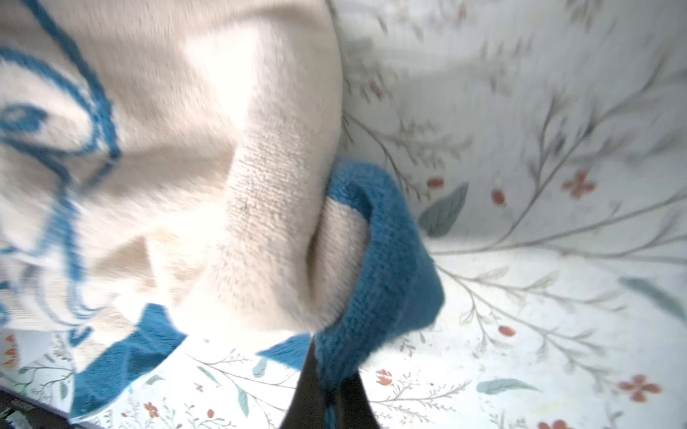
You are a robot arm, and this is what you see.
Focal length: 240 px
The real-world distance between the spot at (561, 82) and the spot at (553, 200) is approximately 2 in.
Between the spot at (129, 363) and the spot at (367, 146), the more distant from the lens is the spot at (129, 363).
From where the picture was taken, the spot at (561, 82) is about 4 in away.
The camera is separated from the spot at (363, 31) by 5 in.
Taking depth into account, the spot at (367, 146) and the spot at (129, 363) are 11 in apart.
